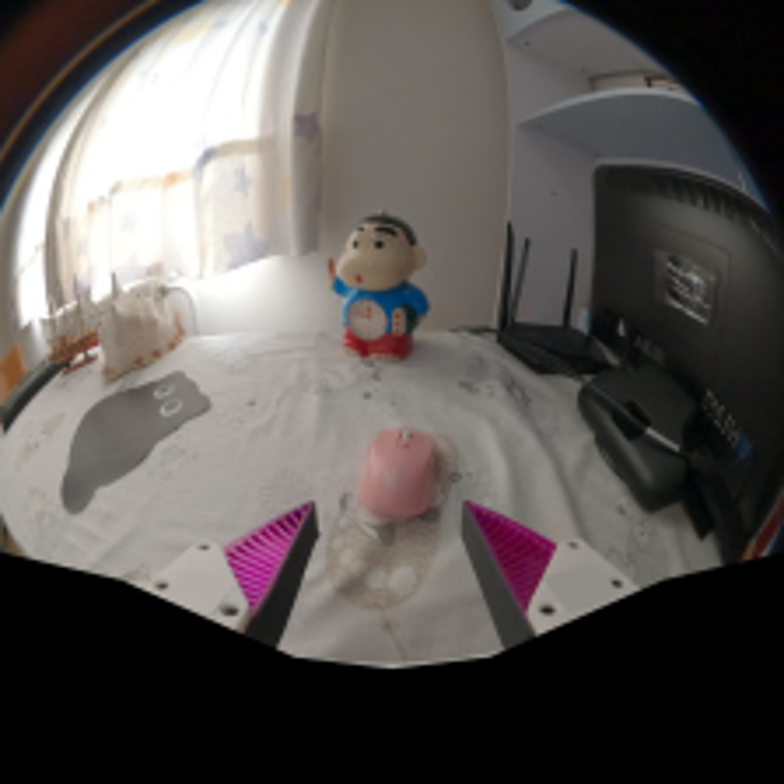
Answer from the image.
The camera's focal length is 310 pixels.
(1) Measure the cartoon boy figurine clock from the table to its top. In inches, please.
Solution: 8.0 inches
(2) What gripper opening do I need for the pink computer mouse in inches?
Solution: 2.5 inches
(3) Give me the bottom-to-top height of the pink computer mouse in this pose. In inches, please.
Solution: 1.3 inches
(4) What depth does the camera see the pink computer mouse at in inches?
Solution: 10.0 inches
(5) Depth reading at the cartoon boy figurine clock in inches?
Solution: 15.7 inches
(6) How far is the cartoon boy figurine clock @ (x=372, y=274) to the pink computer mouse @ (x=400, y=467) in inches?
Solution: 10.6 inches
